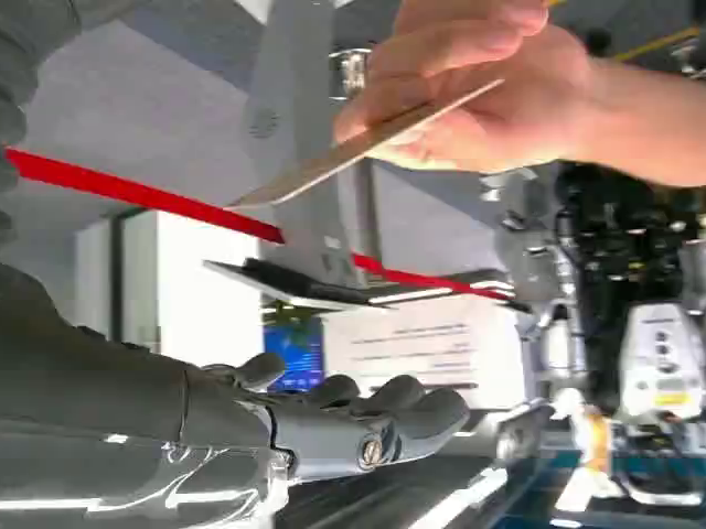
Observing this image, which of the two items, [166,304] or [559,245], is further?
[166,304]

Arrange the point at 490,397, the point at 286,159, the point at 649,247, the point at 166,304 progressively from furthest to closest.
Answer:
the point at 490,397 > the point at 166,304 > the point at 649,247 > the point at 286,159

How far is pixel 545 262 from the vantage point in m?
1.75

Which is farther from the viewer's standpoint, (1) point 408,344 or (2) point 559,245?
(1) point 408,344

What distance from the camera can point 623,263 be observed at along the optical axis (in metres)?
1.72

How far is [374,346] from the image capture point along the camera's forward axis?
325.90 inches

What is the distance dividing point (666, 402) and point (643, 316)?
280 millimetres

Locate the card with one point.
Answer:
(367, 144)

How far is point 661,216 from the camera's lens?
5.834ft

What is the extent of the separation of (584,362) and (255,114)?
54.52 inches

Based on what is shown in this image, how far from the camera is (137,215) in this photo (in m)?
3.35

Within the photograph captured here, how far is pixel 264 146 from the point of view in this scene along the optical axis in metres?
1.32

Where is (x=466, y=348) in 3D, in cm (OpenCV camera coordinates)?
(176.8, 132.5, 753.6)

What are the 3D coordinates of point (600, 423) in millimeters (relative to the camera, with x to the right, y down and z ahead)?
(849, 548, 1649)

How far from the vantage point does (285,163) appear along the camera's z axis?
128.3cm

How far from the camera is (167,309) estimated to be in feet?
10.23

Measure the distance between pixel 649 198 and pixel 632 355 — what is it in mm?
602

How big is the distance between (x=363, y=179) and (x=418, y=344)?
6335 mm
